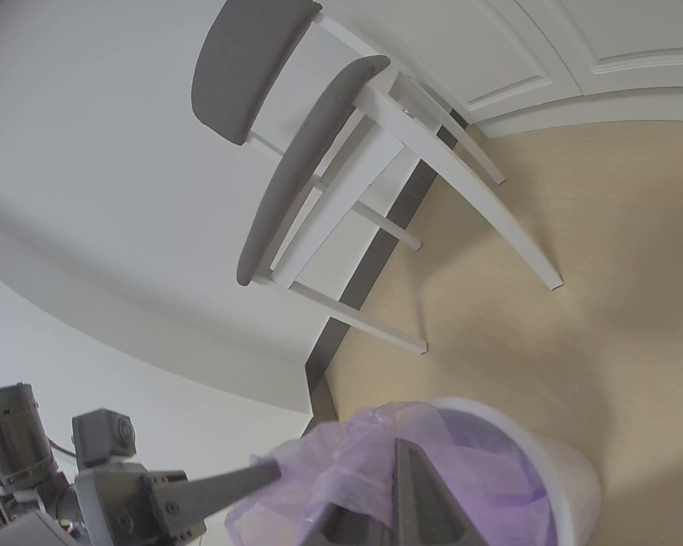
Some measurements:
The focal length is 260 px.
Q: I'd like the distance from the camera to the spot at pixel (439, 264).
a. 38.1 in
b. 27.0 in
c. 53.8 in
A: b
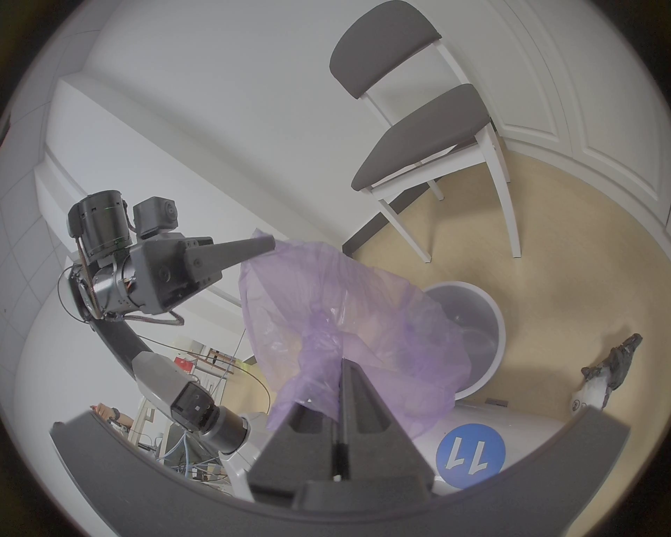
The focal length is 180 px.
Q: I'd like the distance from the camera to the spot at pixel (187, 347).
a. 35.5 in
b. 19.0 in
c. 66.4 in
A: c
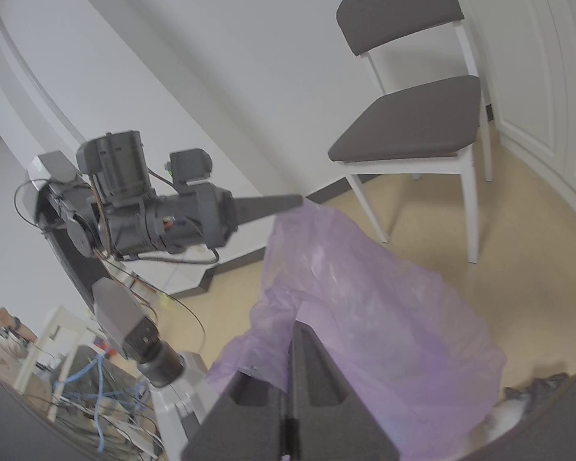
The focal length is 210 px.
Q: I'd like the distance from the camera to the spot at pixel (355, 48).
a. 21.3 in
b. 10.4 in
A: a
